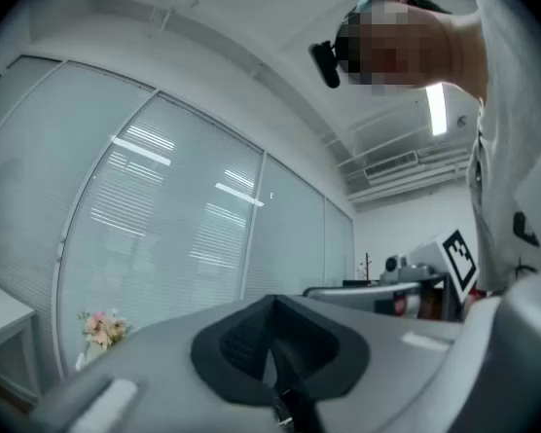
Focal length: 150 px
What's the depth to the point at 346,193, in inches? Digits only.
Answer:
99.2
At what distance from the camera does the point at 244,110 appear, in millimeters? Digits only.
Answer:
1324
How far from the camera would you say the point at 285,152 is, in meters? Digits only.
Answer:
1.587
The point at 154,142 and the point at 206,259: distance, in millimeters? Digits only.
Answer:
846
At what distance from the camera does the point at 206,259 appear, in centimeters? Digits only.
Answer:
84.8
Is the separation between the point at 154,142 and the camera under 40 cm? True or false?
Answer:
false
